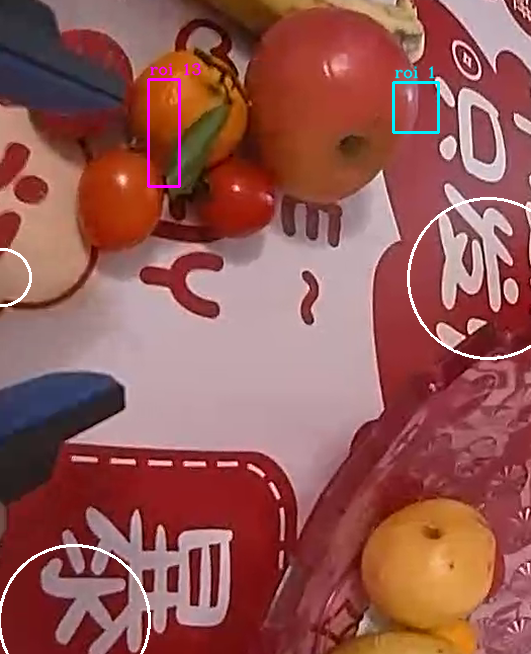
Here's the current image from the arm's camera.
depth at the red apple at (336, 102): 18.9 centimeters
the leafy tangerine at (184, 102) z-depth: 18.1 centimeters
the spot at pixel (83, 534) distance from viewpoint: 18.5 centimeters
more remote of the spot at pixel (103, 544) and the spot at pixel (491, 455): the spot at pixel (491, 455)
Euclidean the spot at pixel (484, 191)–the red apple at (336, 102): 18.0 centimeters
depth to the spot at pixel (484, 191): 33.6 centimeters
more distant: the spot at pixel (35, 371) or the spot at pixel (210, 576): the spot at pixel (210, 576)
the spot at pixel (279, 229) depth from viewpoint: 24.1 centimeters
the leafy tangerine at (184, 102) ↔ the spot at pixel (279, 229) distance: 7.3 centimeters
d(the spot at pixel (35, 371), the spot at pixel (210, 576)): 9.6 centimeters
